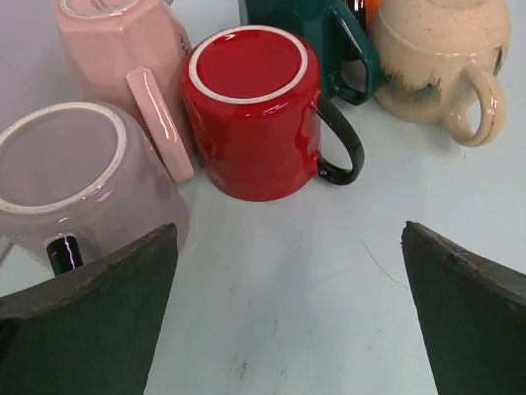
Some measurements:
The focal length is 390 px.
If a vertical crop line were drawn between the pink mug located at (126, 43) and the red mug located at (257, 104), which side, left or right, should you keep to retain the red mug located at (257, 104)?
right
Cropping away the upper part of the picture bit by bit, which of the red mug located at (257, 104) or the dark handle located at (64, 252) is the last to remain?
the dark handle
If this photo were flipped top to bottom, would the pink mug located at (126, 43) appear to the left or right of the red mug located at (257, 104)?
left
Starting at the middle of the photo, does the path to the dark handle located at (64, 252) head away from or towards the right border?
away from
